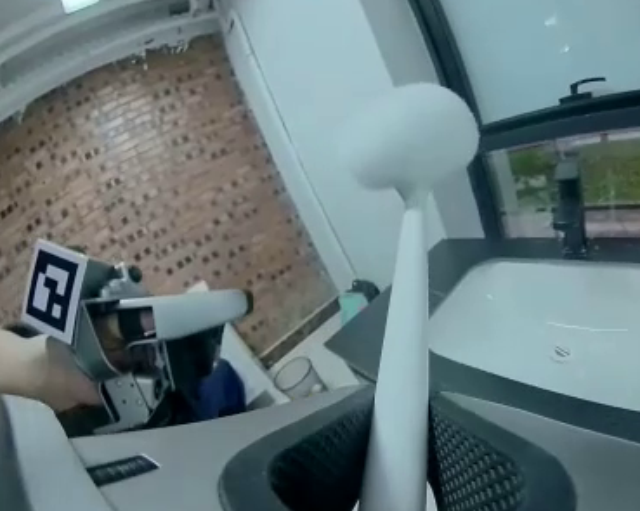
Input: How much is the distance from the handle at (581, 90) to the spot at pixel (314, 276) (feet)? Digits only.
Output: 9.9
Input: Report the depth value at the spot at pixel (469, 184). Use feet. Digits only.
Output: 4.0
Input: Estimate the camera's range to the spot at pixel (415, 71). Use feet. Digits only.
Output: 3.3
